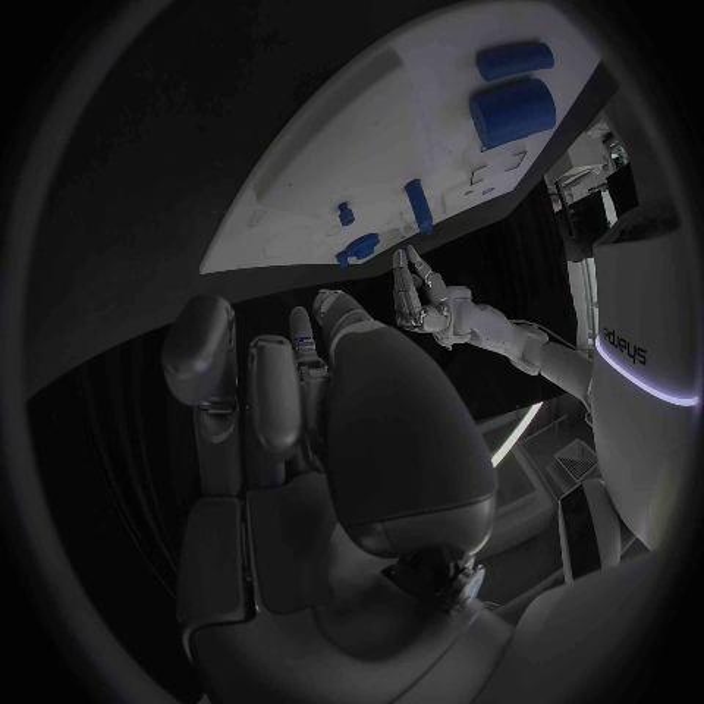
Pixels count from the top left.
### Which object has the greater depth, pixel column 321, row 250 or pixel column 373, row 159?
pixel column 321, row 250

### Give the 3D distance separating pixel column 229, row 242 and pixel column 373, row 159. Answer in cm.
13.0

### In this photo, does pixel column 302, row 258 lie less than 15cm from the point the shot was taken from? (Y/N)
N.

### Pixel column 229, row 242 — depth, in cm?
14.6

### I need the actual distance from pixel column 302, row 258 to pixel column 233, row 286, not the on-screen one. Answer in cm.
10.8

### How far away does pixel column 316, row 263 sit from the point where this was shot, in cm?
32.4

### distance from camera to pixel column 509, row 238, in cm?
110.6

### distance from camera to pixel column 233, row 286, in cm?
25.5

